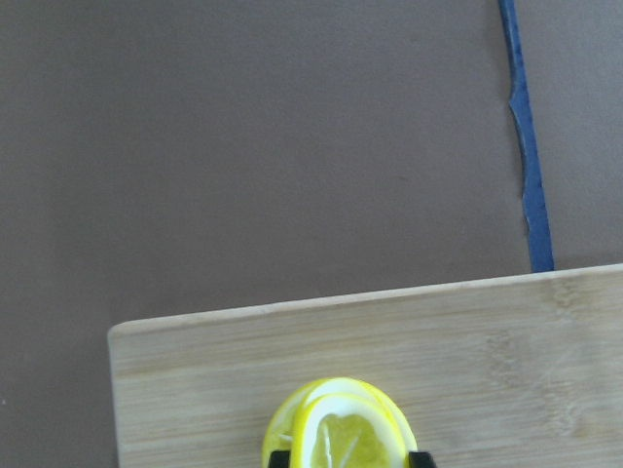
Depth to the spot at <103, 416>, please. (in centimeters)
Roughly 19.7 centimetres
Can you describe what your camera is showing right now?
A light wooden board with a round yellow and white object on it lies against a dark grey-brown surface that has a blue strip running along it.
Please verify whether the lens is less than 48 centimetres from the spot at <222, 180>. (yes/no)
Yes
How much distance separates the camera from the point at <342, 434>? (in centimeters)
Roughly 15.0 centimetres
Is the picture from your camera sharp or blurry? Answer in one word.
Blurry
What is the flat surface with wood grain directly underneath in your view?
A round yellow object
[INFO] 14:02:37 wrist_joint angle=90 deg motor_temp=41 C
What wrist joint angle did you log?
The logged wrist joint angle was 90 degrees.
